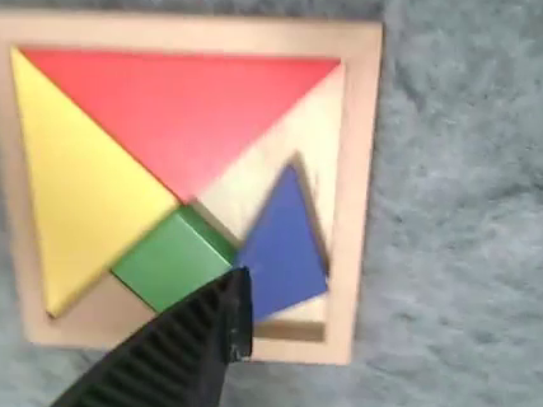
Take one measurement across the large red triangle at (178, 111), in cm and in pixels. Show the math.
True size ≈ 4.4 cm
Opposite edges: (176, 195), (181, 55)
Size in pixels = √((181 - 176)² + (195 - 55)²) = 140 px
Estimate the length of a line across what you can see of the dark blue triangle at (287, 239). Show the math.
True size ≈ 2.8 cm
Opposite edges: (237, 254), (315, 231)
Size in pixels = √((315 - 237)² + (254 - 231)²) = 81 px
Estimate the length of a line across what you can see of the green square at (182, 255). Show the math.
True size ≈ 3.6 cm
Opposite edges: (139, 296), (212, 228)
Size in pixels = √((212 - 139)² + (296 - 228)²) = 100 px
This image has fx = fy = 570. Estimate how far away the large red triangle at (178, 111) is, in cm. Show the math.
Distance from the camera = focal length × true size / size in pixels = 570 × 4.4 / 140 = 17.9 cm
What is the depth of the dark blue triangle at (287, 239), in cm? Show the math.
Distance from the camera = focal length × true size / size in pixels = 570 × 2.8 / 81 = 19.7 cm
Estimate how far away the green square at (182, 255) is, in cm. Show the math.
Distance from the camera = focal length × true size / size in pixels = 570 × 3.6 / 100 = 20.5 cm
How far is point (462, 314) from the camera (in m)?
0.209
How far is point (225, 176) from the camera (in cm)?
19.2
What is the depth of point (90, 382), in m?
0.091
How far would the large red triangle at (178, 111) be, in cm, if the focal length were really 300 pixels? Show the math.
Distance from the camera = focal length × true size / size in pixels = 300 × 4.4 / 140 = 9.4 cm
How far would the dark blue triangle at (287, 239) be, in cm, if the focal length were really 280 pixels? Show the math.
Distance from the camera = focal length × true size / size in pixels = 280 × 2.8 / 81 = 9.7 cm
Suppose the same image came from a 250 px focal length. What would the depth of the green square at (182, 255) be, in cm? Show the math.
Distance from the camera = focal length × true size / size in pixels = 250 × 3.6 / 100 = 9.0 cm
